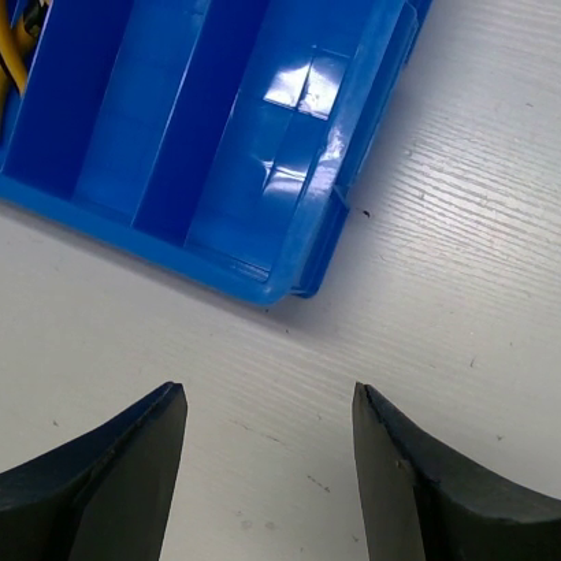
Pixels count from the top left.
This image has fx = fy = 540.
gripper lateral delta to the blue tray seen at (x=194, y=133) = left by 4.6 cm
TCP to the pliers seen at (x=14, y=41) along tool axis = 25.8 cm
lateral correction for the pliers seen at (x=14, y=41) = left
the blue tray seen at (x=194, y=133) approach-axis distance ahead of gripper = 18.0 cm
